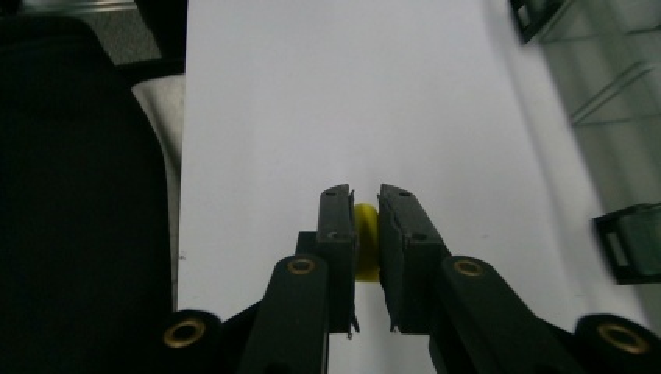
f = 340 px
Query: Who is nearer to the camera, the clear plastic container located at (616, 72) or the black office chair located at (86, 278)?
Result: The clear plastic container.
